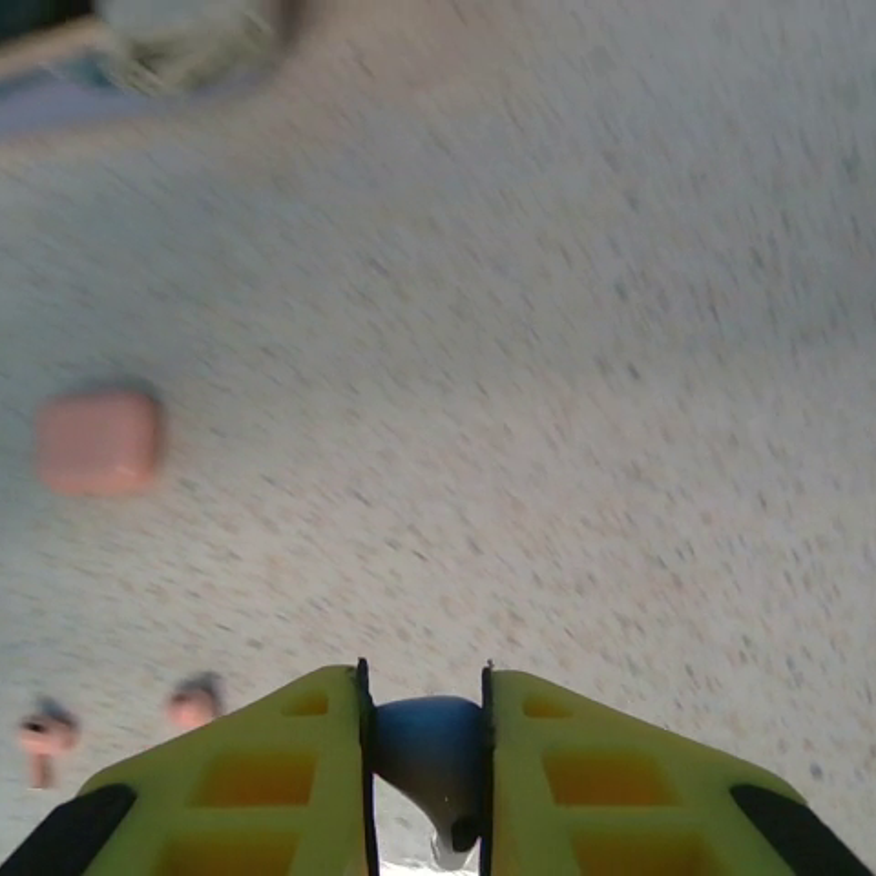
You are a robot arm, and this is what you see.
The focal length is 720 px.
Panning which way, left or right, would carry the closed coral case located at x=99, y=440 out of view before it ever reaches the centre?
right
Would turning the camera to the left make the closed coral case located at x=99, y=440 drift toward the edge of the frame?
no
